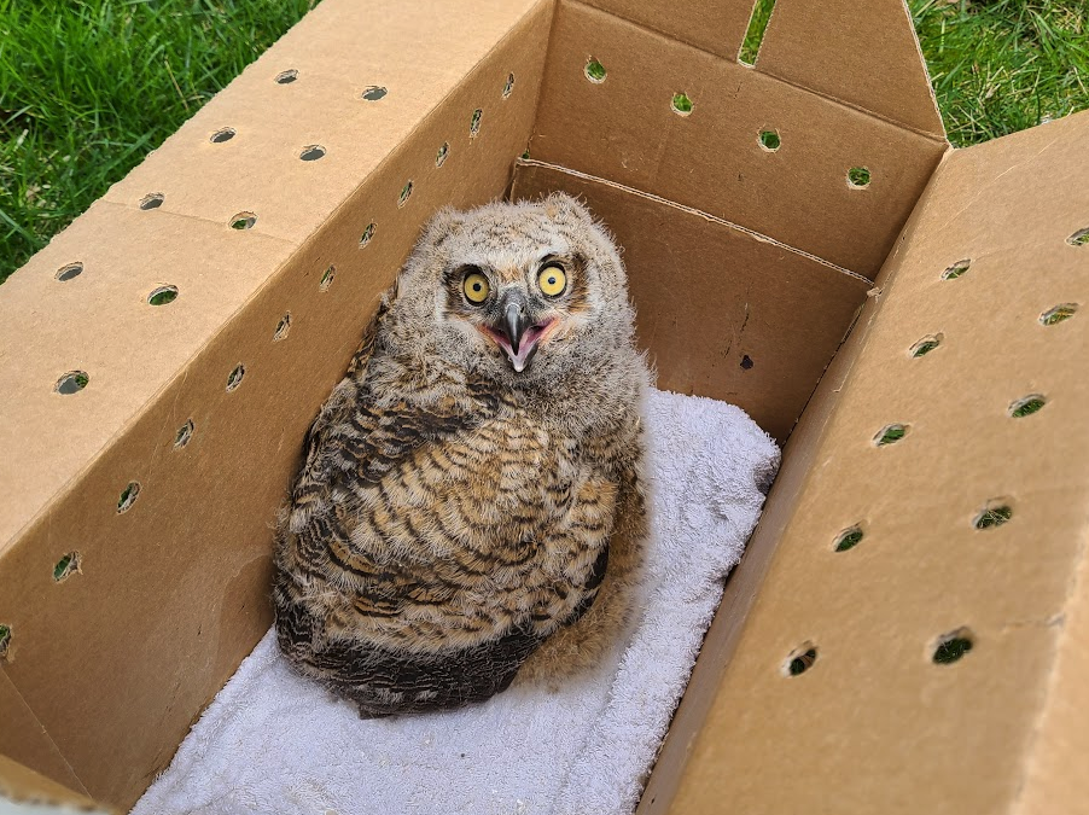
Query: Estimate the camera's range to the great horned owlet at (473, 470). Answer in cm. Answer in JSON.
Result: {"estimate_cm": 74.3}
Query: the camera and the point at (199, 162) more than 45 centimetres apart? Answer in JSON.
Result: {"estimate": true}
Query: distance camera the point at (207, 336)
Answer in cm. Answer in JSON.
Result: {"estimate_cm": 65.1}
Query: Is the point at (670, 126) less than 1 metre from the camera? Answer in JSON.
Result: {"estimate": true}
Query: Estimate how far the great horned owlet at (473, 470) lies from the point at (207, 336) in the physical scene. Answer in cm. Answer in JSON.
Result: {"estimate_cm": 16.4}
